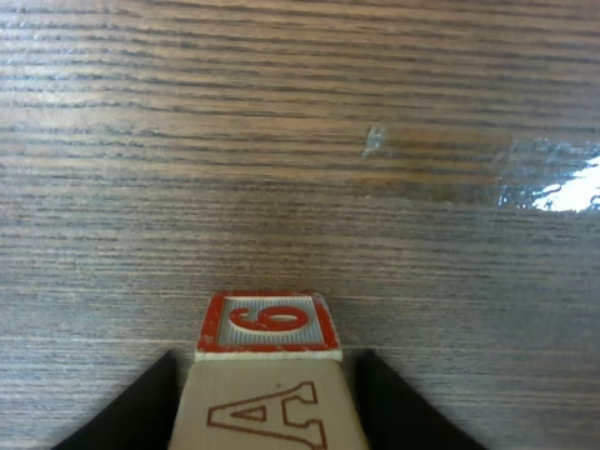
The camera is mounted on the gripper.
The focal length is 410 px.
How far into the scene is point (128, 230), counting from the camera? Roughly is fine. About 10 cm.
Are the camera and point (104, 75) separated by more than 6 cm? Yes.
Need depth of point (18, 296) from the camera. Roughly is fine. I'd say 10 cm.
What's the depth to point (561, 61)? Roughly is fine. Approximately 10 cm.
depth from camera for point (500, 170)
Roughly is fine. The camera is 11 cm from point (500, 170).
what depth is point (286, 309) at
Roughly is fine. Estimated at 10 cm.
